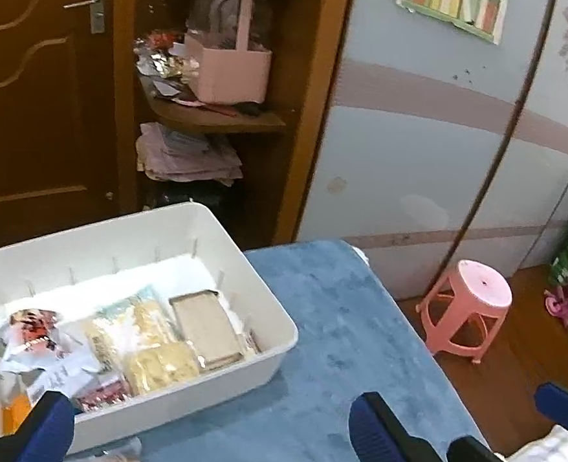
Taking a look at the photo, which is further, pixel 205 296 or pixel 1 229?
pixel 1 229

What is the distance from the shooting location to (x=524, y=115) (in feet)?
3.834

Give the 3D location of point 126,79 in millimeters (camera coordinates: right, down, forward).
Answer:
(-512, -542, 1228)

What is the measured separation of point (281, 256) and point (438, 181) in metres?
0.821

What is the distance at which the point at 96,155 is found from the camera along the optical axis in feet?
4.505

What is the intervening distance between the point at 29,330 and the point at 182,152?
0.906 metres

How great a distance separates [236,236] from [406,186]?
0.575 m

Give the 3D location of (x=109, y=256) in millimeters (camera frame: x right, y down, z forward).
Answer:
(-225, 30, 478)

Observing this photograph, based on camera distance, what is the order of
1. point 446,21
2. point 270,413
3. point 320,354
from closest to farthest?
point 270,413 → point 320,354 → point 446,21

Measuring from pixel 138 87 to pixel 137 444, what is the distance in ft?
4.071

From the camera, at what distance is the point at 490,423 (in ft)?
4.004

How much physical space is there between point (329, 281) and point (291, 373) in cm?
17.5

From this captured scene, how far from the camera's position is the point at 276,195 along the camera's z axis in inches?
40.31

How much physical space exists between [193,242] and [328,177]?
56.2 cm

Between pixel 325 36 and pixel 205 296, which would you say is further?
pixel 325 36

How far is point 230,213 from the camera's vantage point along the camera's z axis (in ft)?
4.192

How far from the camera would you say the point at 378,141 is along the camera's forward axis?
1013mm

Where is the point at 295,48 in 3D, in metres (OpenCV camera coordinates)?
(0.041, -0.412, 0.834)

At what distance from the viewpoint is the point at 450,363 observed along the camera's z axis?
140.2 centimetres

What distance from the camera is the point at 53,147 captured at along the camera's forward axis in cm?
127.1

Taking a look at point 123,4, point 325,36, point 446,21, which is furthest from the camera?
point 123,4

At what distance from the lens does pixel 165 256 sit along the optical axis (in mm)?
534

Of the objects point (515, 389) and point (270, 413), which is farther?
point (515, 389)
